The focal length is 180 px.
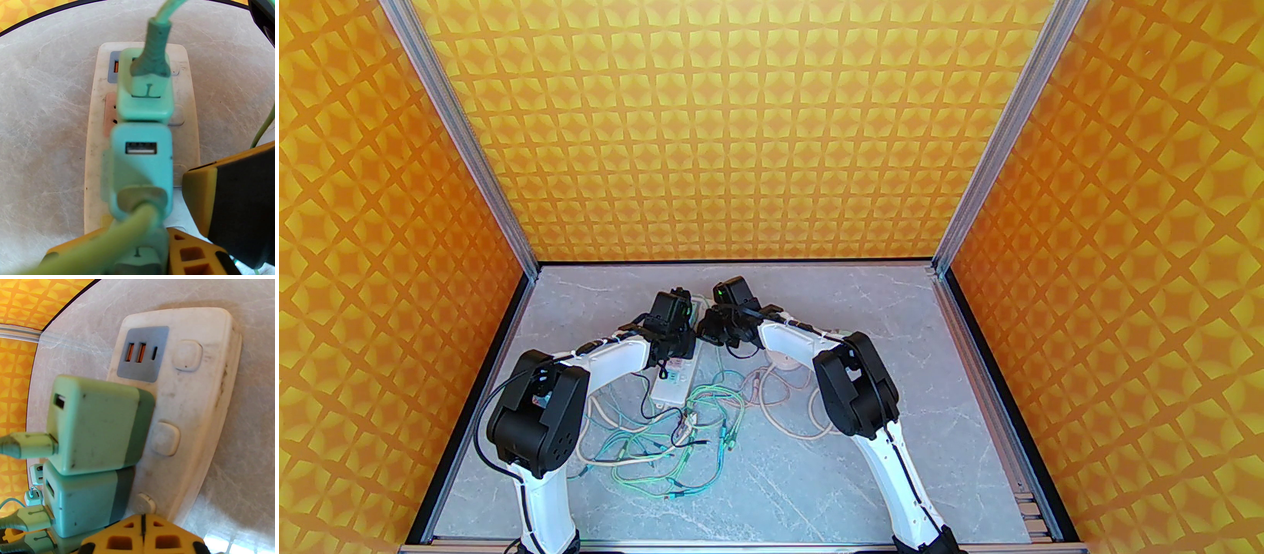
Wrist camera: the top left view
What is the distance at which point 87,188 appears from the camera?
0.356 ft

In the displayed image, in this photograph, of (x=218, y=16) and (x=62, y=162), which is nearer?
(x=62, y=162)

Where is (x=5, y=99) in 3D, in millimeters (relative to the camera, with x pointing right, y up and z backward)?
(-151, 45, -159)

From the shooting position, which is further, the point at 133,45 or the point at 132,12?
the point at 132,12

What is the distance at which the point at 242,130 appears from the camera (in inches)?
6.09

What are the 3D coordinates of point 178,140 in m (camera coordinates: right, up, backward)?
(0.027, -0.002, -0.118)

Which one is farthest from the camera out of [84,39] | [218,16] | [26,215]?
[218,16]

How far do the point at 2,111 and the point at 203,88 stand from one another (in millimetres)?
218

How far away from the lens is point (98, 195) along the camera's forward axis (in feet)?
0.353

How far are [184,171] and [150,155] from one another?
0.052 metres

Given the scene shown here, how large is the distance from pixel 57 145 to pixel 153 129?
0.352 feet

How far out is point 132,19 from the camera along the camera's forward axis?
0.191m

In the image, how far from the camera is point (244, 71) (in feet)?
0.572

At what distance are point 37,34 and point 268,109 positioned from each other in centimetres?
31.0

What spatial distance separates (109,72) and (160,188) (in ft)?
0.324

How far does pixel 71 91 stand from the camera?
0.161 meters

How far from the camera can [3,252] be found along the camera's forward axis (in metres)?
0.116

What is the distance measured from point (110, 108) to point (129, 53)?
0.047m

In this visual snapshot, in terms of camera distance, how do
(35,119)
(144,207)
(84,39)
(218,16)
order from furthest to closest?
1. (218,16)
2. (84,39)
3. (35,119)
4. (144,207)

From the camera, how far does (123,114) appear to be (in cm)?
7.6

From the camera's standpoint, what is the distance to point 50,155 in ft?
0.475

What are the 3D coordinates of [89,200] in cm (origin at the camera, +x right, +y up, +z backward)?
(-3.0, -4.0, -10.7)
